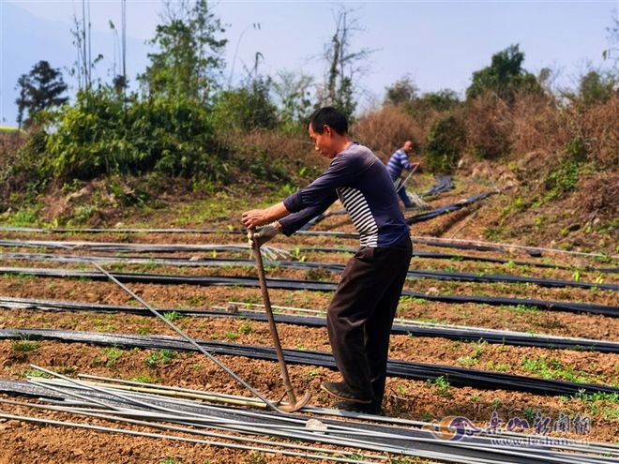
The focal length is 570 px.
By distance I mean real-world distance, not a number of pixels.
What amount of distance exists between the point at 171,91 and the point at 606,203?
11.2 m

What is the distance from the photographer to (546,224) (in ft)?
33.6

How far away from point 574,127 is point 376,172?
33.6ft

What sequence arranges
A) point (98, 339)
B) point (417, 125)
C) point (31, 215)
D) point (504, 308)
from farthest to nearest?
1. point (417, 125)
2. point (31, 215)
3. point (504, 308)
4. point (98, 339)

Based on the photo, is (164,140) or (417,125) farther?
(417,125)

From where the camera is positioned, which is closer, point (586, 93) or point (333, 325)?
point (333, 325)

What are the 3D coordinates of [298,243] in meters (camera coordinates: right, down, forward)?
(-0.18, 0.19, 9.43)

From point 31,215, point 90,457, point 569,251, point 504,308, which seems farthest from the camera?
point 31,215

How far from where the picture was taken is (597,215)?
9719 mm

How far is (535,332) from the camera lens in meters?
5.18

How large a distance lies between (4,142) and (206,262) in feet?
36.0

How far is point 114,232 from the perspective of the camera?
10406 mm

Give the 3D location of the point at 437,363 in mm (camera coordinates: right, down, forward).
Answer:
(1000, 1026, 4445)

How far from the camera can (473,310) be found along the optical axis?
19.2ft

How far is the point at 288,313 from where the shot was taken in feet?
18.7

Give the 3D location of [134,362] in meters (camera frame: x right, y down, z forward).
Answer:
(-1.31, 0.98, 4.27)

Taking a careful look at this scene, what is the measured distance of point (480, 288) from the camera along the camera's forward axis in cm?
671

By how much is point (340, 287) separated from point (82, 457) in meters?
1.67

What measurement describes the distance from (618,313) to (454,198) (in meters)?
8.57

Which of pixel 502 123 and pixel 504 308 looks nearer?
pixel 504 308

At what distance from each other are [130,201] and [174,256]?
4324mm

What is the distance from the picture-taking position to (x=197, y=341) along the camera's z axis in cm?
458

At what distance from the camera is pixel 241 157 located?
49.8ft
